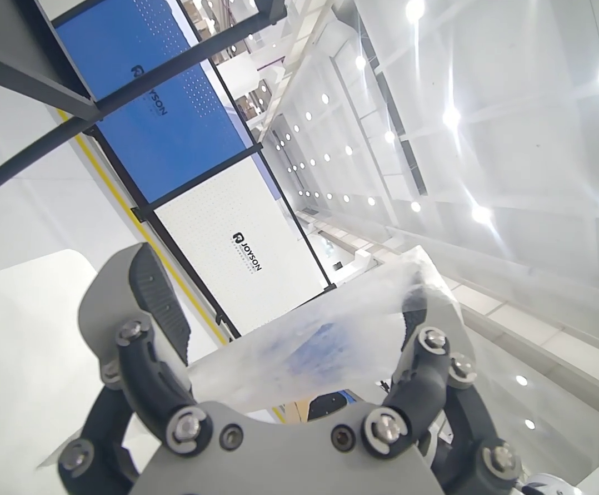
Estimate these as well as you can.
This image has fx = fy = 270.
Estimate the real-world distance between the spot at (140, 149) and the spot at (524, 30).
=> Around 24.1 feet
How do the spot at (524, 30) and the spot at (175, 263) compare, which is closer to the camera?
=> The spot at (175, 263)
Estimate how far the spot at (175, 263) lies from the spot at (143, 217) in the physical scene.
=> Around 1.5 feet
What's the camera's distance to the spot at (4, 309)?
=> Around 0.8 feet
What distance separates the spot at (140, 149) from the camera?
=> Around 6.6 feet
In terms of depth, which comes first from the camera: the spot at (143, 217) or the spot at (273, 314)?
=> The spot at (143, 217)
